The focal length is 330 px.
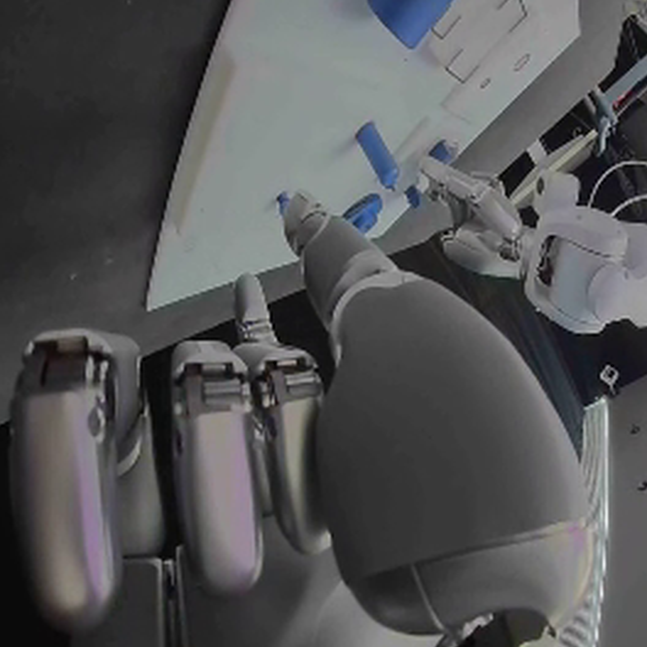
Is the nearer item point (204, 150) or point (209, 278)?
point (204, 150)

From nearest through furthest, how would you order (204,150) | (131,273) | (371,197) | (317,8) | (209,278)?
(317,8) < (204,150) < (131,273) < (209,278) < (371,197)

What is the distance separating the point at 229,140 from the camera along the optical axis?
0.517ft

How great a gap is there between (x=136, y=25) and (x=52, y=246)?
0.395ft

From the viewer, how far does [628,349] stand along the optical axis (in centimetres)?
199.9

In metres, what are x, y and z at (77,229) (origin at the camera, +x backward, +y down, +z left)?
(-0.164, -0.043, 0.148)

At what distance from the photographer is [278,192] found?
0.745 ft

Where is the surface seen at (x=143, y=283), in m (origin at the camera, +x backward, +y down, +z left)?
(-0.256, -0.026, 0.152)

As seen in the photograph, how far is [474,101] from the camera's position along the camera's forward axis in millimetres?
282

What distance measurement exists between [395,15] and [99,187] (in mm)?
168

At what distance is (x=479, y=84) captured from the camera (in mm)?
254

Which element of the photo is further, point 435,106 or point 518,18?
point 435,106

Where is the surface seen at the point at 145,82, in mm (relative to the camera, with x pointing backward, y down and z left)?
(-123, -87, 82)

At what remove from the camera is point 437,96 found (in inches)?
9.94

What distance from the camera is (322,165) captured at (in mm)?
231

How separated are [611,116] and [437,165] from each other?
122.6 cm

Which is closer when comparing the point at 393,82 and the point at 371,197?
the point at 393,82

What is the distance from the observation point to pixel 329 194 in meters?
0.27

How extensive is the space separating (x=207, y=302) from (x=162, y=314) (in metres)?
0.06

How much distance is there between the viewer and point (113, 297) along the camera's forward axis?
0.798 ft

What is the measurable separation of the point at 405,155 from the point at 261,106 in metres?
0.21

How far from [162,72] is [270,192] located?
107 mm

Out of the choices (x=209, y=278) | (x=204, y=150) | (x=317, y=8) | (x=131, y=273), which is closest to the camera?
(x=317, y=8)
